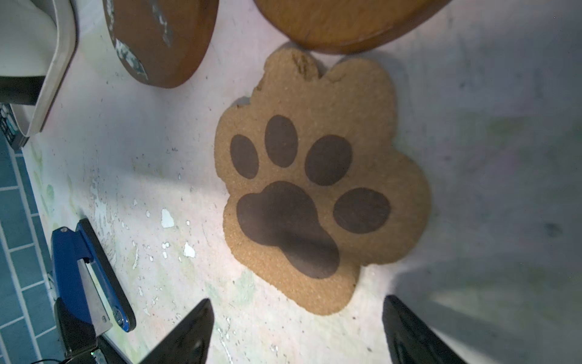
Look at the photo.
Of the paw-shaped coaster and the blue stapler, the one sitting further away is the blue stapler.
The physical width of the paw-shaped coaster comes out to one hundred nine millimetres.
